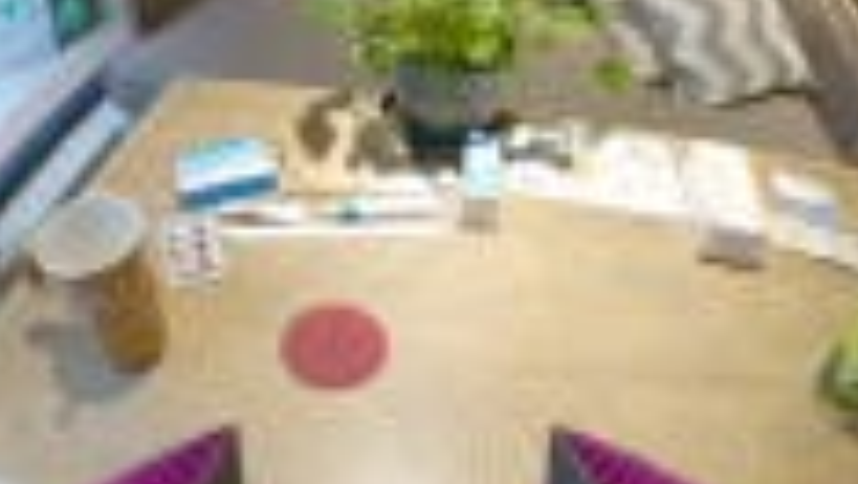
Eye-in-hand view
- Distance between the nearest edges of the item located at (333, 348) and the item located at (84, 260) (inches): 3.6 inches
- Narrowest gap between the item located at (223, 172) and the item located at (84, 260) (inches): 5.4 inches
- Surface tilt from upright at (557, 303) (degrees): 90 deg
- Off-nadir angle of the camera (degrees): 46 deg
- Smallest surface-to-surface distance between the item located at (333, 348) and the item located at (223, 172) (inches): 6.6 inches
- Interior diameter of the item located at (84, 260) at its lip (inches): 3.3 inches
